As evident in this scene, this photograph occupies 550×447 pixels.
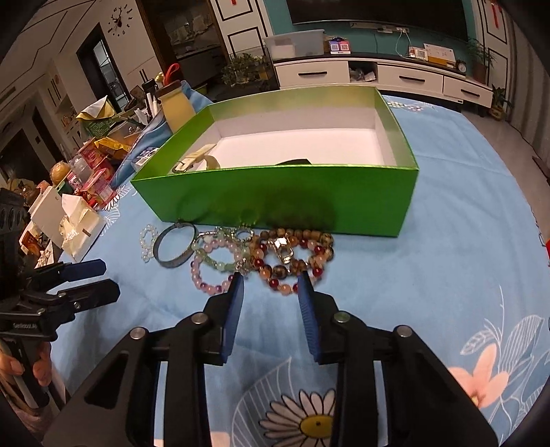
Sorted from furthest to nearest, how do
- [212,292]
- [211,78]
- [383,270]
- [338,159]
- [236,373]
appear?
[211,78]
[338,159]
[212,292]
[383,270]
[236,373]

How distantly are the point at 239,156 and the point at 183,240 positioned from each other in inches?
5.95

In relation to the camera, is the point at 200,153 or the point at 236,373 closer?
the point at 236,373

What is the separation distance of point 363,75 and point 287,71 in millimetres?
635

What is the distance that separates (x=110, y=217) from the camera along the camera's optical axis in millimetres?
301

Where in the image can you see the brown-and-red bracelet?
(285, 272)

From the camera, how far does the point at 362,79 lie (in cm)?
131.8

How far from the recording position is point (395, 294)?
133 millimetres

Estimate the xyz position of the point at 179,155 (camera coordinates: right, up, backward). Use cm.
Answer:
(-13.1, 9.7, -27.1)

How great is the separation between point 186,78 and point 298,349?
10.779 feet

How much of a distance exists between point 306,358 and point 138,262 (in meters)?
0.211

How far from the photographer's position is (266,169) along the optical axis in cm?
14.2

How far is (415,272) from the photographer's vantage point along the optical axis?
0.452 feet

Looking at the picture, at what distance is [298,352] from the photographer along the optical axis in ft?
0.411

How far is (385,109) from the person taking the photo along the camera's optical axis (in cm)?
18.0

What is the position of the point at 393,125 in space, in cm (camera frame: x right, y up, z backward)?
(11.4, 9.2, -15.8)

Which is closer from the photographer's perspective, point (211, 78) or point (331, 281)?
point (331, 281)

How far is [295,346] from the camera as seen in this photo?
128 mm
